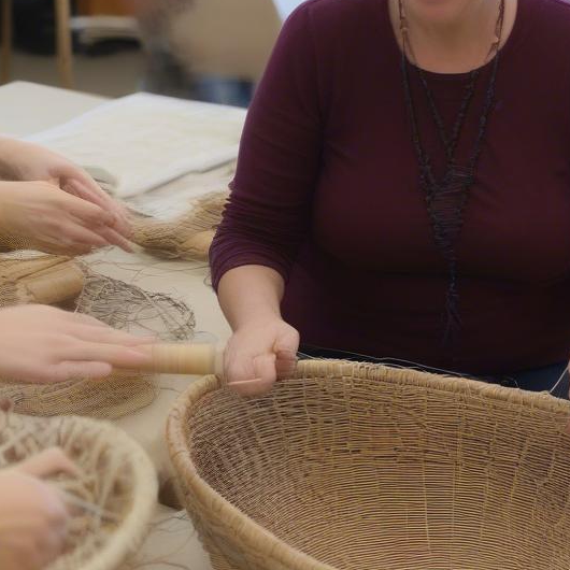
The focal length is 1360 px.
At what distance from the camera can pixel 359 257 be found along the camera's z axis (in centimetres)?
159

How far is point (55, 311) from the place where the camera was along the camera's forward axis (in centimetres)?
114

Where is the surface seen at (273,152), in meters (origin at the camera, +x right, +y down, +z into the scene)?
(-0.01, -0.16, 1.58)

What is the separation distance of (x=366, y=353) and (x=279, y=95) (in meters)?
0.33

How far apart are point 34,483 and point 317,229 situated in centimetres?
72

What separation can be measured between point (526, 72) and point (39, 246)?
2.05ft

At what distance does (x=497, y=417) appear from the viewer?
137cm

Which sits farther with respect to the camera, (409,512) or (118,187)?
(118,187)

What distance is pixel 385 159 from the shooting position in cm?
156

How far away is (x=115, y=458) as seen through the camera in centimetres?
113

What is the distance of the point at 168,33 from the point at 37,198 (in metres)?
1.43

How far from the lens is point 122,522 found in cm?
106

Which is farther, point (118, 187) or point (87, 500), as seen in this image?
point (118, 187)

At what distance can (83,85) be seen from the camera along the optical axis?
5.05 metres

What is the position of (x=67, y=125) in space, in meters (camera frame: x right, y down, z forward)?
(-0.40, -0.29, 2.47)

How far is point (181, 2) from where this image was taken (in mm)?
2887

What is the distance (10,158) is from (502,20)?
2.21 feet

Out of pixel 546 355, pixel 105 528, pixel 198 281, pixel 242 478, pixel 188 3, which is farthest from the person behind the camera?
pixel 188 3

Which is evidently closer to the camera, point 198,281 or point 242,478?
point 242,478

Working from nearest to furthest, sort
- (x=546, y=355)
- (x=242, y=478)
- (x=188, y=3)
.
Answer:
(x=242, y=478)
(x=546, y=355)
(x=188, y=3)

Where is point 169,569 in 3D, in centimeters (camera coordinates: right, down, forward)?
(-11, 26, 126)

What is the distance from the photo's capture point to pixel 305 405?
1.41 m

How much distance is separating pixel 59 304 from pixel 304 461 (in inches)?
19.5
